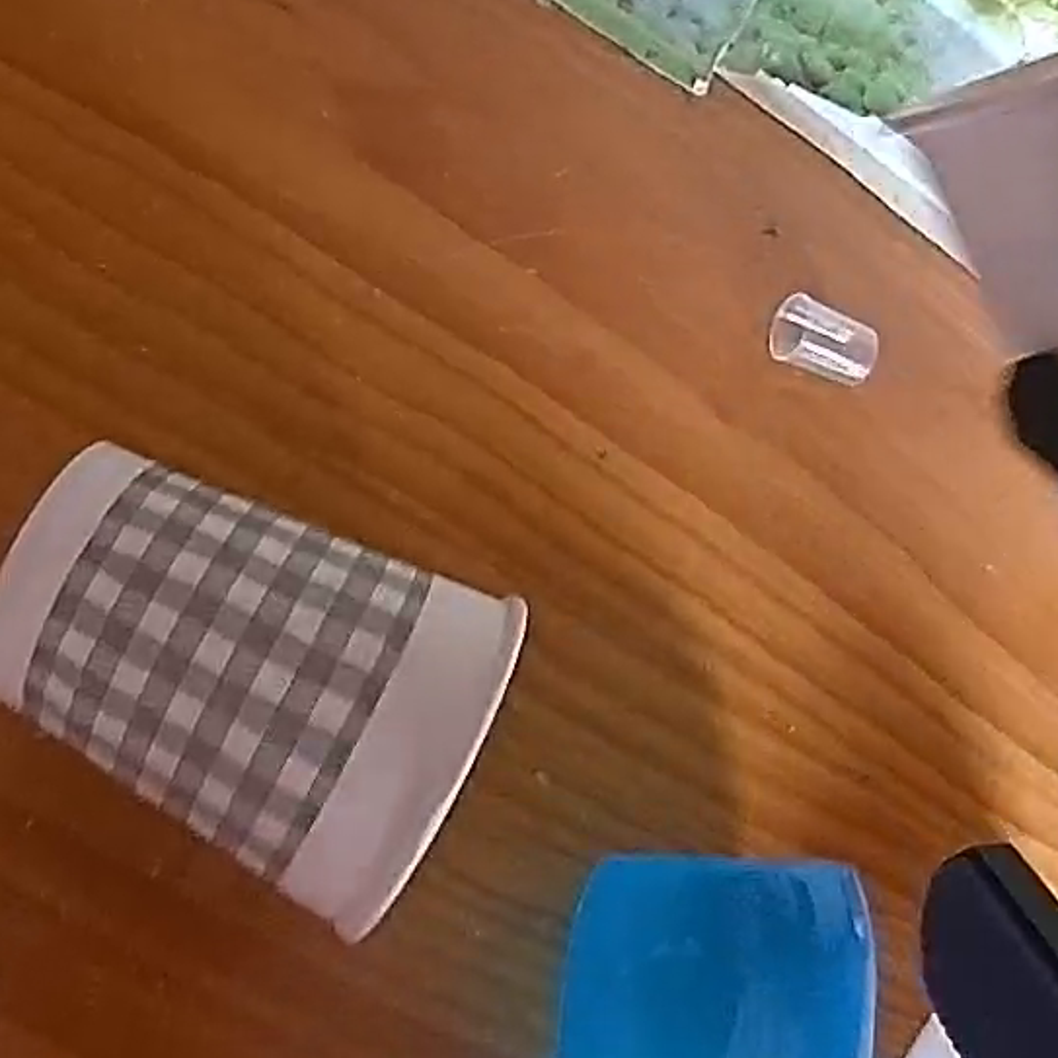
- Measuring sideways from the grey checked cup, which edge of the frame, left or right, could a ruler reach only in the longest distance?
A. left
B. right
- B.
- To push the grey checked cup off the farther of the photo's left and right edges, which side of it do I poke, left or right?
A. right
B. left
- B.
